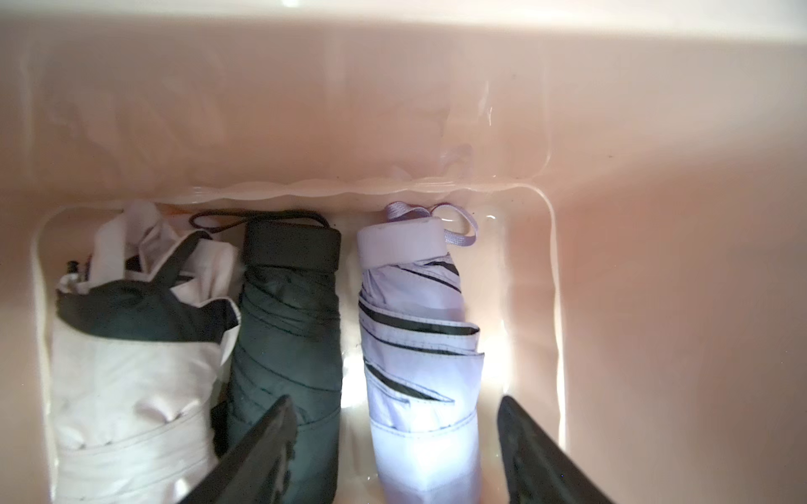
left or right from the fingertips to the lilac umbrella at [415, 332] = right
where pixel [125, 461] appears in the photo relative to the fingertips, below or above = below
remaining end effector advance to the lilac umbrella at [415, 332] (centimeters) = 5
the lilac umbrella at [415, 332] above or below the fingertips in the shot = above
